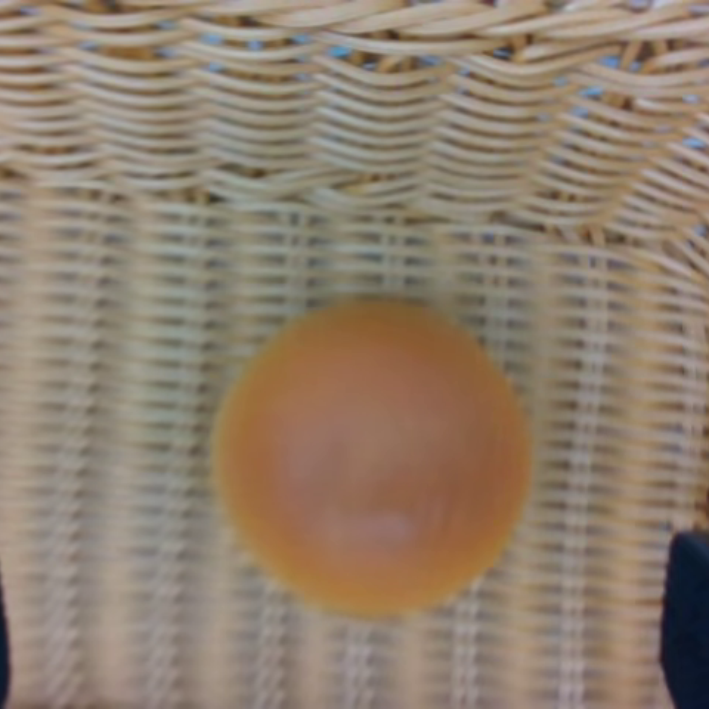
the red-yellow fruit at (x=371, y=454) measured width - 3 inches
